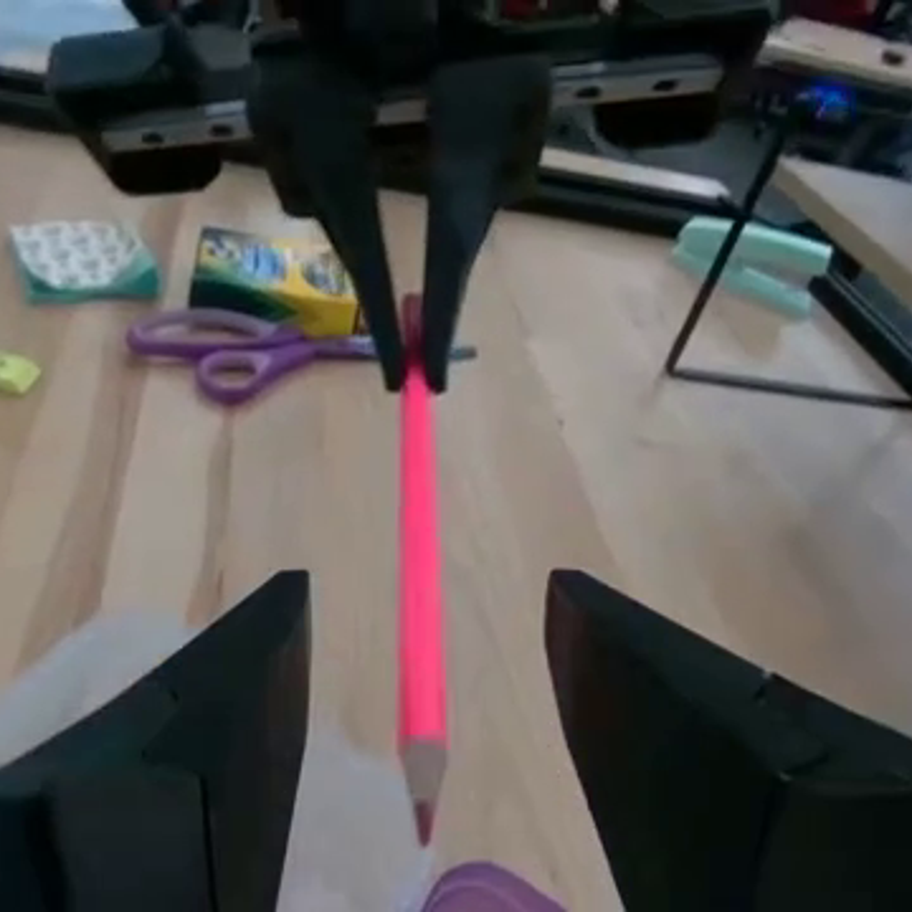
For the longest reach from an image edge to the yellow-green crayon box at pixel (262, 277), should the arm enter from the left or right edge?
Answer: Right.
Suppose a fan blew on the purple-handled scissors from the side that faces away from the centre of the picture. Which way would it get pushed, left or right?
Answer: Right.
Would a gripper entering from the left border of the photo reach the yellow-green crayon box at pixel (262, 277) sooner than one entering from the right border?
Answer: Yes.
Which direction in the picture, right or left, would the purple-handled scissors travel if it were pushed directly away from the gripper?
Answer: Left.
